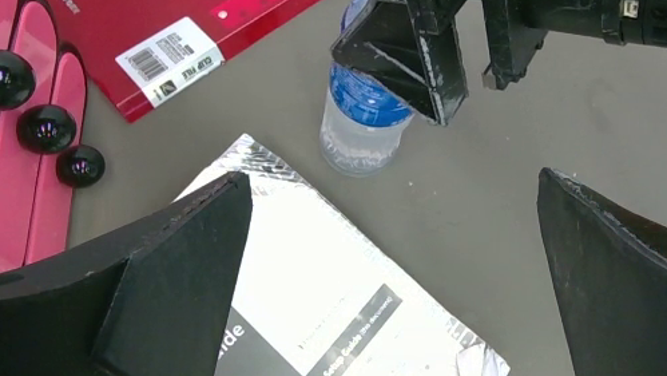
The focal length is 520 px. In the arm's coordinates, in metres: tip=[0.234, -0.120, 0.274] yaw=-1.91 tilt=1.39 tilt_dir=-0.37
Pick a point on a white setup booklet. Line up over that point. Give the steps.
White setup booklet: at (338, 347)
Going straight down, the gripper lands at: (336, 316)
Offset right in the picture ≈ 0.003 m
Offset up in the picture ≈ -0.019 m
Picture right, in the arm's axes = (cos(yaw), sin(yaw)) = (cos(-1.91), sin(-1.91)) = (-0.333, -0.943)
Picture up, in the arm's axes = (-sin(yaw), cos(yaw)) = (0.943, -0.333)
Move = offset right × picture right + offset up × picture up = 0.003 × (-0.333, -0.943) + (-0.019) × (0.943, -0.333) = (-0.019, 0.003) m
Target = tip + move = (0.234, -0.120) + (-0.019, 0.003) = (0.215, -0.117) m
Distance to move = √((-0.019)² + 0.003²) = 0.019 m
Lined up before moving (within 0.02 m)? 0.019 < 0.02, so yes
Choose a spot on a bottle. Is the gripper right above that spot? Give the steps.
Bottle: at (365, 119)
Going straight down, the gripper lands at: (336, 316)
Offset right in the picture ≈ 0.007 m
Offset up in the picture ≈ 0.106 m
Picture right, in the arm's axes = (cos(yaw), sin(yaw)) = (cos(-1.91), sin(-1.91)) = (-0.333, -0.943)
Picture up, in the arm's axes = (-sin(yaw), cos(yaw)) = (0.943, -0.333)
Move = offset right × picture right + offset up × picture up = 0.007 × (-0.333, -0.943) + 0.106 × (0.943, -0.333) = (0.098, -0.042) m
Target = tip + move = (0.234, -0.120) + (0.098, -0.042) = (0.332, -0.162) m
Distance to move = √(0.098² + (-0.042)²) = 0.107 m
Lined up (within 0.02 m)? 0.107 ≥ 0.02, so no
